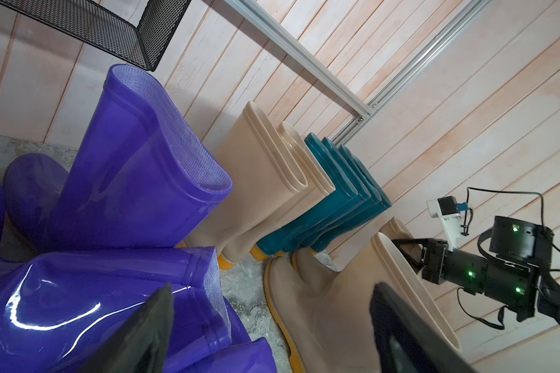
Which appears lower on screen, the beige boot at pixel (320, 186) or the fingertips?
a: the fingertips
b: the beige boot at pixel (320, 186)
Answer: a
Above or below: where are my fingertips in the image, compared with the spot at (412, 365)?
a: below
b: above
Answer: b
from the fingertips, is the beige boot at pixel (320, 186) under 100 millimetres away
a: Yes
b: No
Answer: b
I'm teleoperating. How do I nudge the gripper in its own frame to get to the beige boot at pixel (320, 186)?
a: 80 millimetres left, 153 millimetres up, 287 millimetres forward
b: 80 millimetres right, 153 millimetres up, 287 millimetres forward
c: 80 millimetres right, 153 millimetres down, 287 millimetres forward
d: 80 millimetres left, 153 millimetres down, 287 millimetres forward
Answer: c
